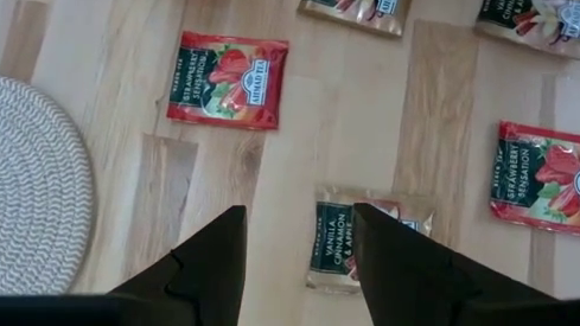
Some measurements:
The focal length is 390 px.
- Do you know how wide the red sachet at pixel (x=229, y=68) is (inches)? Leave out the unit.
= 2.9
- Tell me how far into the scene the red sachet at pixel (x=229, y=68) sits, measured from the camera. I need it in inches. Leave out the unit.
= 10.4
